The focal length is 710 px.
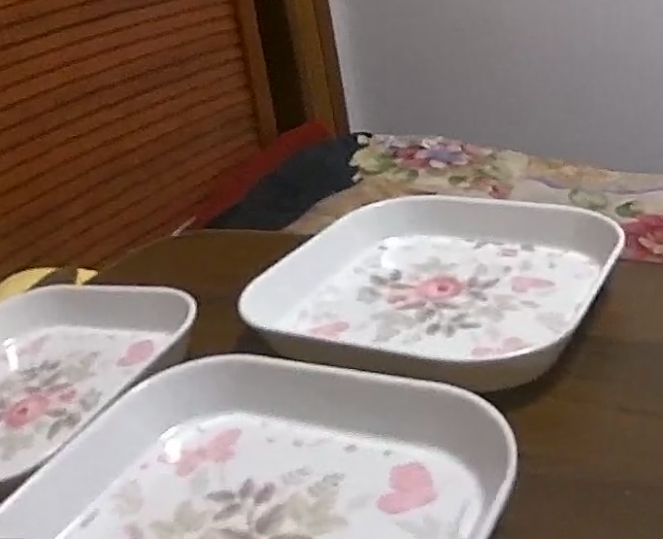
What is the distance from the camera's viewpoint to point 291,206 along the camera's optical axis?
1153mm

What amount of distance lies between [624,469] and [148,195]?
0.949 meters

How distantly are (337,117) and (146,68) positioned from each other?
1.298m

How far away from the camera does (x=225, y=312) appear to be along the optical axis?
0.365 metres

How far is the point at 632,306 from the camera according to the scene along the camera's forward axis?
0.300m

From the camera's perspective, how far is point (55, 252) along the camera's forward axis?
92.5 centimetres

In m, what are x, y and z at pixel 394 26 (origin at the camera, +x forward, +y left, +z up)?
(2.144, -0.184, 0.759)

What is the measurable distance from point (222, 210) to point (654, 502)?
985 mm

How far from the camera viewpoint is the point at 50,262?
91.8 centimetres

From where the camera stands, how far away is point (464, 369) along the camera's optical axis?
24.2 centimetres

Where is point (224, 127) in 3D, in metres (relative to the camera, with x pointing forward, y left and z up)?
(1.192, 0.179, 0.242)

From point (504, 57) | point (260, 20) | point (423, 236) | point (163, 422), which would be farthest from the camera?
point (504, 57)

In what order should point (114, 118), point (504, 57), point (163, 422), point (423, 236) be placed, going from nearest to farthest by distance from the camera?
point (163, 422), point (423, 236), point (114, 118), point (504, 57)

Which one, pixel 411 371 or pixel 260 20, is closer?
pixel 411 371

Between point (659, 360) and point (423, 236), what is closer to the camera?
point (659, 360)

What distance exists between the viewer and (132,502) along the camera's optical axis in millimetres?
212

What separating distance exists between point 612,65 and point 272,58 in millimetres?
1071

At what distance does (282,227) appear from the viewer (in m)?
1.107

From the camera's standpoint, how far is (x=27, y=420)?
0.926 ft

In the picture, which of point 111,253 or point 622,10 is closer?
point 111,253

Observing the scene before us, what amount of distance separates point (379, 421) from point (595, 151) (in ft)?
6.401

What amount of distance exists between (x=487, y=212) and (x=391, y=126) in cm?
196.8

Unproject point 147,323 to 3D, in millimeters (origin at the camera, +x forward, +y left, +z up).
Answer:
(331, 87, -24)
